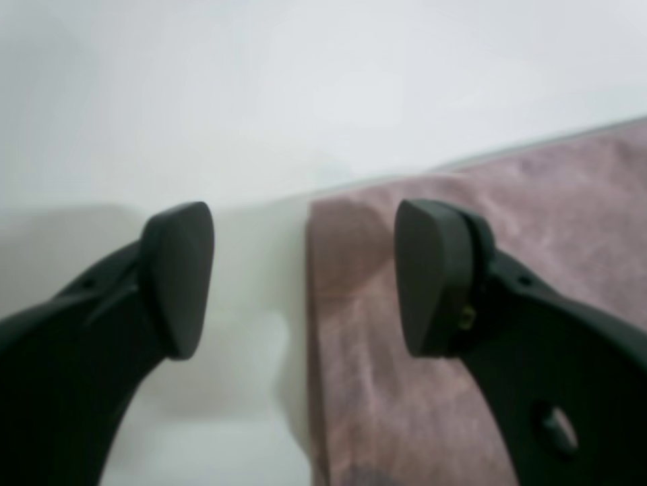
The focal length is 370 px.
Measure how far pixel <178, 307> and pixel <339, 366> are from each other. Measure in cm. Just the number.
7.9
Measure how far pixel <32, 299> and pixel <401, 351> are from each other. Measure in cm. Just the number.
16.5
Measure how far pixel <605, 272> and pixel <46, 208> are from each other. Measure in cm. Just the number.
23.4
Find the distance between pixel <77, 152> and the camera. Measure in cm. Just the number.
15.9
